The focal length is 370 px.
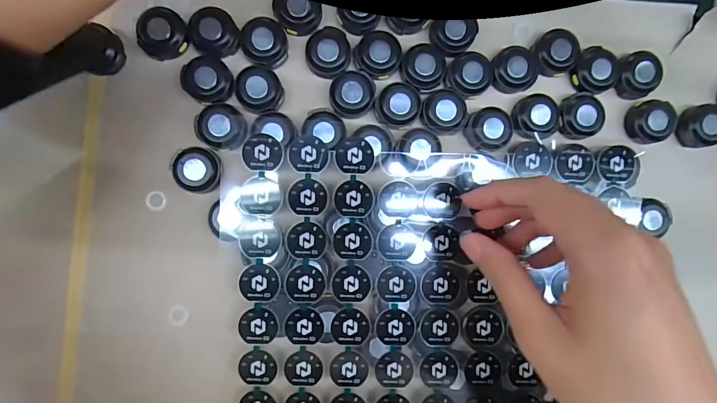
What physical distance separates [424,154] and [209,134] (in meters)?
0.138

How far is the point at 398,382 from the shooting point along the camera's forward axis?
23.8 cm

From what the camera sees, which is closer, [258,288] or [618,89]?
[258,288]

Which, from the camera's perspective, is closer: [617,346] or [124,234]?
[617,346]

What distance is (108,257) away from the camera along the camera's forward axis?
238mm

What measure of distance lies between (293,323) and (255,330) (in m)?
0.024

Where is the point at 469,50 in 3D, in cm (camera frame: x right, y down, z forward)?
(7.6, -10.3, 25.3)

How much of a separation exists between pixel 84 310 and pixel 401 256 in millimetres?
205

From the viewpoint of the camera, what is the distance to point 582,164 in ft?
0.797

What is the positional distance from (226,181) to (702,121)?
0.322 meters

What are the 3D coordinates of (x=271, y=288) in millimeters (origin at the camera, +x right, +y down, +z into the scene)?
(-55, 55, 233)

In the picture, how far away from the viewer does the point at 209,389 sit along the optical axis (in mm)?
239

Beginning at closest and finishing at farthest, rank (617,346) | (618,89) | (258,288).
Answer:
(617,346)
(258,288)
(618,89)

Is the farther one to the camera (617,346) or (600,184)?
(600,184)

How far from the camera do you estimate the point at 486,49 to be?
0.829 feet

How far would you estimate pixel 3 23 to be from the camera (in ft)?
0.431

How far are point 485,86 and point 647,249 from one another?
0.143 meters

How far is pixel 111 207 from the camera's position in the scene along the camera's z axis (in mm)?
238

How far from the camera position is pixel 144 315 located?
0.777ft

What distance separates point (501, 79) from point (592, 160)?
0.263ft

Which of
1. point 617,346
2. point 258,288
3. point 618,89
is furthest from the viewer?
point 618,89

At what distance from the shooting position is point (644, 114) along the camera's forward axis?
9.90 inches

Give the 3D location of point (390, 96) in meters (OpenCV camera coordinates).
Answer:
(0.021, -0.068, 0.239)
